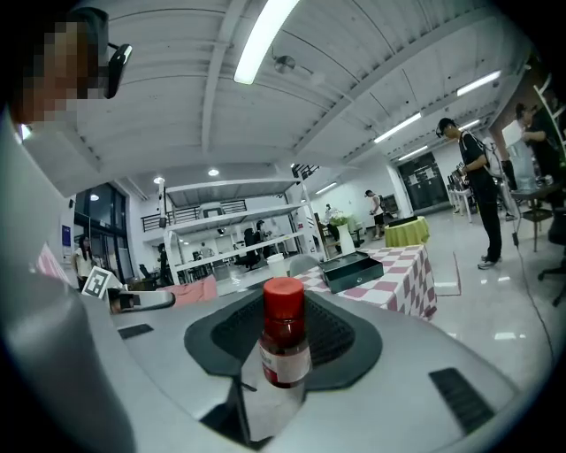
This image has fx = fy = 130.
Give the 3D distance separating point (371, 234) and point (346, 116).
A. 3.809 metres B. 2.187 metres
A.

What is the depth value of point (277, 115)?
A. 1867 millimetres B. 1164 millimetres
A.

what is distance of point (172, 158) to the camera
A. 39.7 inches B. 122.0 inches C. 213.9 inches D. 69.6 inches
D.

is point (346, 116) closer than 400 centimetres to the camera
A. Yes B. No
A.

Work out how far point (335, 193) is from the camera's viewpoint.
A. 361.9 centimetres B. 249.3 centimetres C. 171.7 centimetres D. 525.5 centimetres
D.

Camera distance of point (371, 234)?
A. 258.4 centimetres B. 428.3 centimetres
B.

